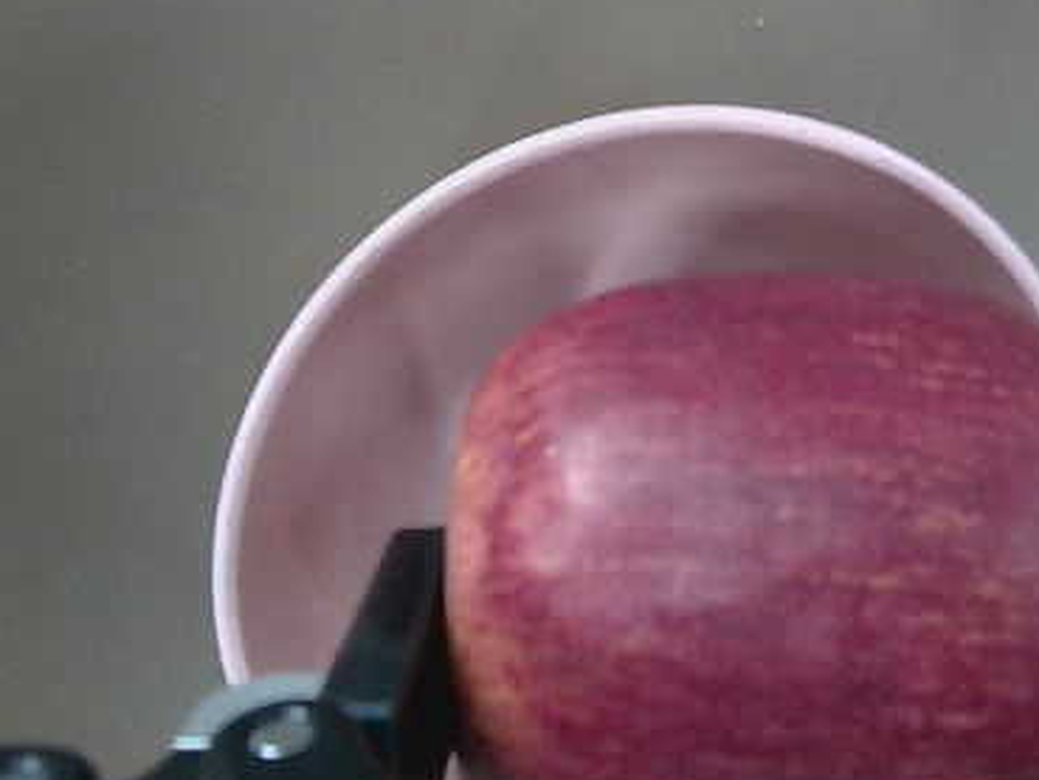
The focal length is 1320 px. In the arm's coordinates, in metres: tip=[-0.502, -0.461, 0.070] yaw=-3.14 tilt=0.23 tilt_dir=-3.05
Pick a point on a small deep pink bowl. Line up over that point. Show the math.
Small deep pink bowl: at (671, 192)
Where the gripper would land: (768, 593)
Offset right in the picture ≈ -0.003 m
Offset up in the picture ≈ 0.044 m
Picture right, in the arm's axes = (cos(yaw), sin(yaw)) = (cos(-3.14), sin(-3.14)) = (-1.000, -0.002)
Picture up, in the arm's axes = (-sin(yaw), cos(yaw)) = (0.002, -1.000)
Move = offset right × picture right + offset up × picture up = -0.003 × (-1.000, -0.002) + 0.044 × (0.002, -1.000) = (0.003, -0.044) m
New position = tip + move = (-0.502, -0.461) + (0.003, -0.044) = (-0.499, -0.505) m
Distance to move = √(0.003² + (-0.044)²) = 0.044 m
Lined up to begin with (within 0.02 m)? 0.044 ≥ 0.02, so no
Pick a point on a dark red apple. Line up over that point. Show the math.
Dark red apple: at (792, 601)
Where the gripper would land: (768, 593)
Offset right in the picture ≈ -0.007 m
Offset up in the picture ≈ 0.013 m
Picture right, in the arm's axes = (cos(yaw), sin(yaw)) = (cos(-3.14), sin(-3.14)) = (-1.000, -0.002)
Picture up, in the arm's axes = (-sin(yaw), cos(yaw)) = (0.002, -1.000)
Move = offset right × picture right + offset up × picture up = -0.007 × (-1.000, -0.002) + 0.013 × (0.002, -1.000) = (0.007, -0.013) m
New position = tip + move = (-0.502, -0.461) + (0.007, -0.013) = (-0.495, -0.474) m
Distance to move = √(0.007² + (-0.013)²) = 0.015 m
Lined up to begin with (within 0.02 m)? 0.015 < 0.02, so yes
